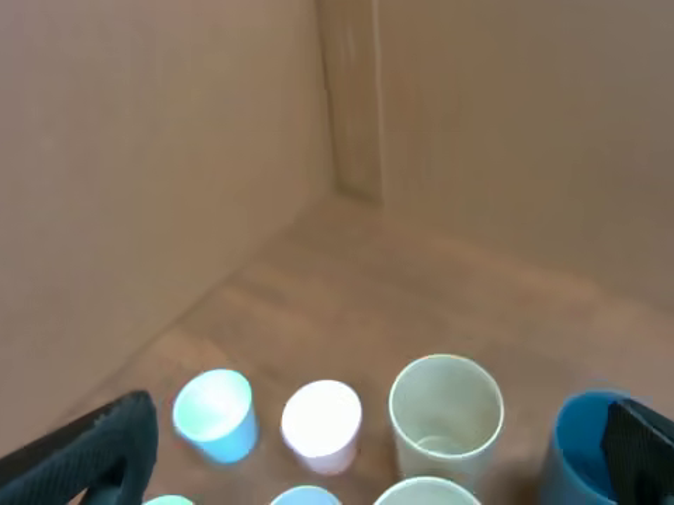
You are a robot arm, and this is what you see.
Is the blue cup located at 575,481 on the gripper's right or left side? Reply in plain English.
Right, no doubt.
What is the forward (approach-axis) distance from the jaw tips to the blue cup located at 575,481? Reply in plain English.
Approximately 14.5 cm.
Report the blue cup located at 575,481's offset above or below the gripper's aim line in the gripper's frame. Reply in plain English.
You need 21.3 cm down.
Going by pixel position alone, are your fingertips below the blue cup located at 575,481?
No.
